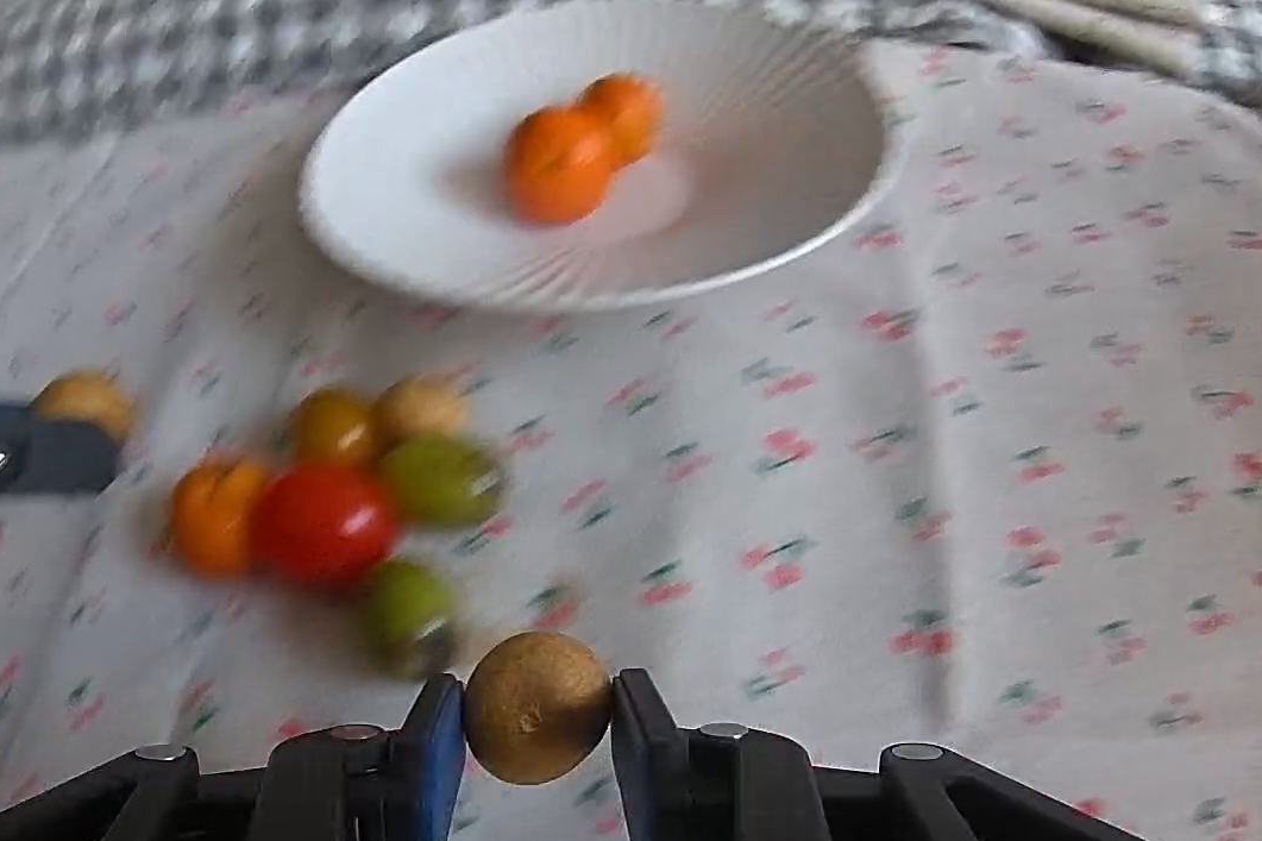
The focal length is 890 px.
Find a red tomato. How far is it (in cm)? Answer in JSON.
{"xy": [324, 523], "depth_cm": 23.2}
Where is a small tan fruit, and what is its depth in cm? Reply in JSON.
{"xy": [541, 690], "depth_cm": 13.0}
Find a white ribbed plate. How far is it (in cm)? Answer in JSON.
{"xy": [766, 159], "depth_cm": 31.2}
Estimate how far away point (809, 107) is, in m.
0.310
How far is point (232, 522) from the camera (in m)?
0.241
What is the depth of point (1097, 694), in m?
0.189
